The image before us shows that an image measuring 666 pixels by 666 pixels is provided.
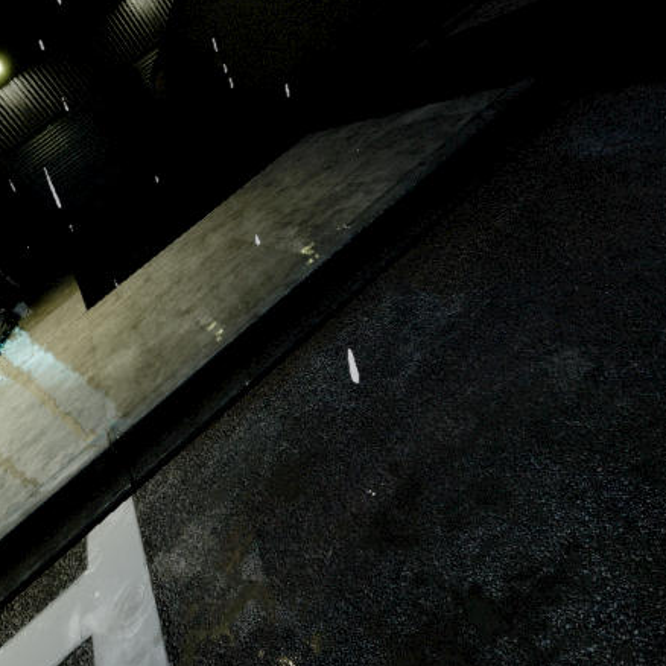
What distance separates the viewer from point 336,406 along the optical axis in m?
3.33

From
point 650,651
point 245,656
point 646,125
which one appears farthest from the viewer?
point 646,125

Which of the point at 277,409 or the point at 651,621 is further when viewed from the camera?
the point at 277,409

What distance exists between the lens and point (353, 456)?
2907 mm

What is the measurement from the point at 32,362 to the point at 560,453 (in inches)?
322

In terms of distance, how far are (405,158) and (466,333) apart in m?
3.00

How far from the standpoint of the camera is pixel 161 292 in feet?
22.0

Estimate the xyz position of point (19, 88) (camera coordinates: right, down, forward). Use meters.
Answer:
(-9.50, -7.37, 13.60)

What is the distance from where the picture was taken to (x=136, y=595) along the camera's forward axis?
2907mm

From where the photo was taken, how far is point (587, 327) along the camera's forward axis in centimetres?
280

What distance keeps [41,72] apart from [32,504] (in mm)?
15055

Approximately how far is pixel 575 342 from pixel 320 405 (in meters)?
1.59

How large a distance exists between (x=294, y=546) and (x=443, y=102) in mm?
5750

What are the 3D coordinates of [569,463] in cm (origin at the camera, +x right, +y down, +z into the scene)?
(101, 57, 227)

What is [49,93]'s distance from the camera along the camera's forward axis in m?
14.0

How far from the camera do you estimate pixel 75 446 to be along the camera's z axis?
4346 millimetres

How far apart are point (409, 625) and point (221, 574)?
117 centimetres

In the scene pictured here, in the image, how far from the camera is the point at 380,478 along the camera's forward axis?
8.83 feet

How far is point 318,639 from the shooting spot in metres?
2.18

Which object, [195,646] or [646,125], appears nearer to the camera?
[195,646]

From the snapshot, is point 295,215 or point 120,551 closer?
point 120,551

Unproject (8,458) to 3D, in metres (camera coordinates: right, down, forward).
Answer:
(-3.62, 1.39, 5.00)

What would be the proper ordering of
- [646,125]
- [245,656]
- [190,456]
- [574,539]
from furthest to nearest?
[646,125]
[190,456]
[245,656]
[574,539]
